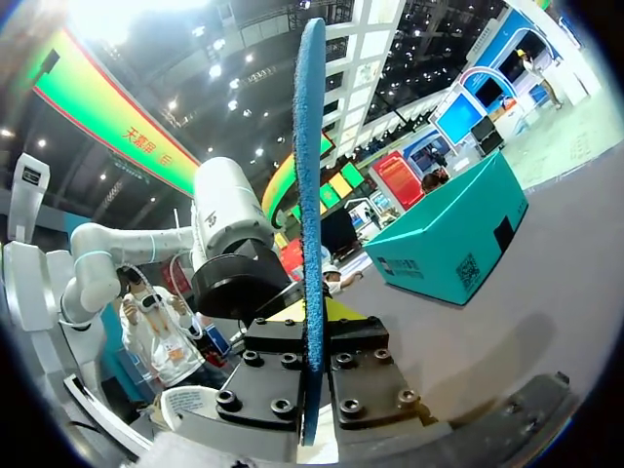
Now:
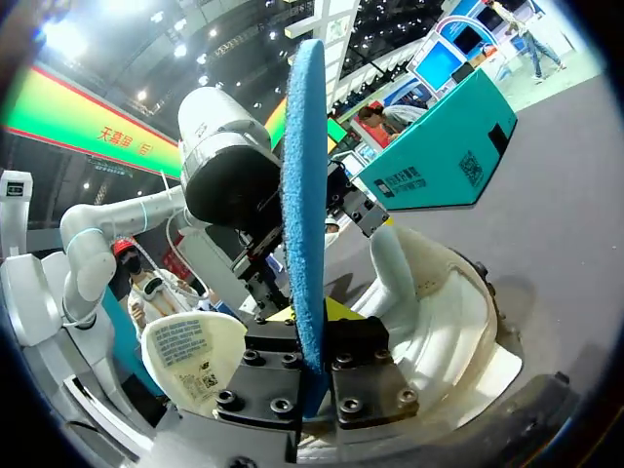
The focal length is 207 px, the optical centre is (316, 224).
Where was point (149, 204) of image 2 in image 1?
[159, 239]
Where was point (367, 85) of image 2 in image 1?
[389, 133]
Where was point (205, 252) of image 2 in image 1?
hidden
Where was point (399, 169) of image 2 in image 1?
[400, 257]
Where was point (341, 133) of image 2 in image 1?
[358, 178]
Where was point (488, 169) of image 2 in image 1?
[487, 268]
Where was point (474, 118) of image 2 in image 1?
[483, 215]
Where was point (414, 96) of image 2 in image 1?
[433, 148]
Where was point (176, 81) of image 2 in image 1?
[207, 99]
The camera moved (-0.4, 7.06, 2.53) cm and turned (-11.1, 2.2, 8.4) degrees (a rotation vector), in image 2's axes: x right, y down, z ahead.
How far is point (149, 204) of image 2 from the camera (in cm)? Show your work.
Match in image 1: (159, 239)
Lens distortion: too large to triangulate
Estimated depth ≈ 45.6 cm
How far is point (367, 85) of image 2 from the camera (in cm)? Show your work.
Match in image 1: (389, 133)
Lens distortion: too large to triangulate
Estimated depth ≈ 712.4 cm
